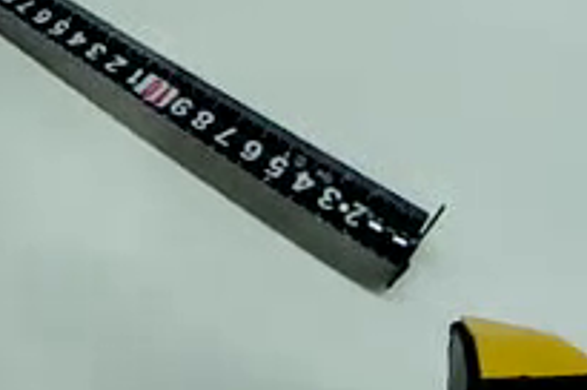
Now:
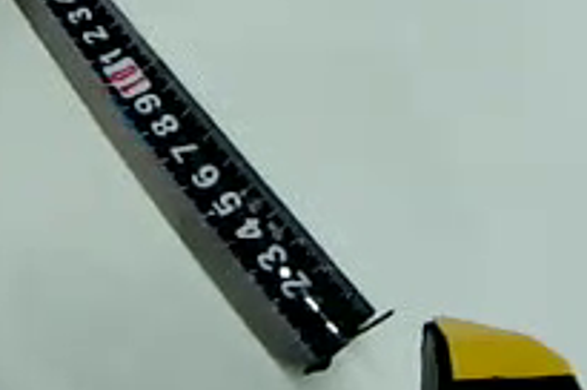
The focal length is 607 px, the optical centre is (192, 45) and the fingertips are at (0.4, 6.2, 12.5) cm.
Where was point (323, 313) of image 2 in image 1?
[388, 230]
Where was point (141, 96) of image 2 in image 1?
[174, 102]
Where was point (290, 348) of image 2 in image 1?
[368, 267]
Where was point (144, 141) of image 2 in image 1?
[192, 137]
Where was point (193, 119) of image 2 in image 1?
[224, 107]
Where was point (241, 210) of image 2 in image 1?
[290, 168]
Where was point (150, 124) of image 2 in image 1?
[190, 122]
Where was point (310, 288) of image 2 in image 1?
[368, 213]
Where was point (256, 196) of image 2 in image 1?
[298, 153]
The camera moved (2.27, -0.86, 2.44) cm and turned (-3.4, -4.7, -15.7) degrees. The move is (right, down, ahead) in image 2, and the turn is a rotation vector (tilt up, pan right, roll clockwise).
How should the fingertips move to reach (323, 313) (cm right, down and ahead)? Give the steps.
In image 1: (388, 230)
Lens distortion: too large to triangulate
Depth by eye ≈ 14.6 cm
Right of the camera ≈ 3.4 cm
Down from the camera ≈ 7.0 cm
From the fingertips = (right, down, depth) - fingertips = (3.4, 7.0, 14.6) - (0.4, 6.2, 12.5) = (3.0, 0.8, 2.1) cm
Is that point where the fingertips would close? no
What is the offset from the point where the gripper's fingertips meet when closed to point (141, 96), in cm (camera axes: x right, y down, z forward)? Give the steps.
In image 1: (174, 102)
Lens distortion: small
Without the rotation = (174, 102) rotated by (3.4, 4.7, 15.7) degrees = (213, 66)
Disparity in x = 213 - 141 = 72 px
Pixels from centre = 213 - 192 = 21 px
Depth = (focal length * move right - pixels from centre * move ahead) / disparity = (607 * 2.27 - 21 * 2.44) / 72 = (1377.89 - 51.24) / 72 = 1326.65 / 72 = 18.4 cm
Right of the camera = (x - centre x) * depth / focal length = (141 - 192) * 18.4 / 607 = -1.5 cm
Down from the camera = (y - centre y) * depth / focal length = (96 - 45) * 18.4 / 607 = 1.5 cm
From the fingertips = (right, down, depth) - fingertips = (-1.5, 1.5, 18.4) - (0.4, 6.2, 12.5) = (-1.9, -4.7, 5.9) cm
Is that point where the fingertips would close? no
